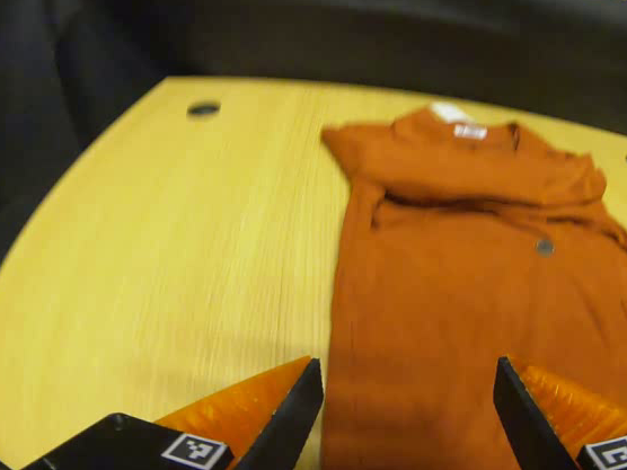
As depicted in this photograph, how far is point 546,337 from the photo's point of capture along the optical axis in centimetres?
26.3

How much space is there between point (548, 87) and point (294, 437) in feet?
2.36

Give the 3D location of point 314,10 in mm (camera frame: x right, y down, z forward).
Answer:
(-27, -402, 479)

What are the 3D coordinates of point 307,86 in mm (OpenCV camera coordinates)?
(-25, -306, 615)

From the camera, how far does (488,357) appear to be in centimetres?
25.6

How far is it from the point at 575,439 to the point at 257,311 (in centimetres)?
26.0

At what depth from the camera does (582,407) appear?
8.1cm

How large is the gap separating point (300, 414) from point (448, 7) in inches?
24.27

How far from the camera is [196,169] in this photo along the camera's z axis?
0.46 meters

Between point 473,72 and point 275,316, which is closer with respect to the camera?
point 275,316

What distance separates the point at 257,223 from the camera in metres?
0.38

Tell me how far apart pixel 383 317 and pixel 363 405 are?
3.43 inches

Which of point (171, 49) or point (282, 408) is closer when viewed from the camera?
point (282, 408)

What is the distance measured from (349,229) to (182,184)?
0.23 meters

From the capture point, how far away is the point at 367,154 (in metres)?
0.44

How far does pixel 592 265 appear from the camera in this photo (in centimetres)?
31.5

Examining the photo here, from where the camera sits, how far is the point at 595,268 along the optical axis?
12.25 inches

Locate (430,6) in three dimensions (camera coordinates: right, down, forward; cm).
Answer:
(15.6, -41.4, 44.4)

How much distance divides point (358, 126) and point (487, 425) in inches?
17.57

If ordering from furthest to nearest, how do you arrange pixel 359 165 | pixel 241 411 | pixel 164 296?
pixel 359 165, pixel 164 296, pixel 241 411

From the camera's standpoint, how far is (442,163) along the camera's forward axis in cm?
42.5

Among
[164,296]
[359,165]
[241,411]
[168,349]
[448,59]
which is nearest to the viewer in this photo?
[241,411]
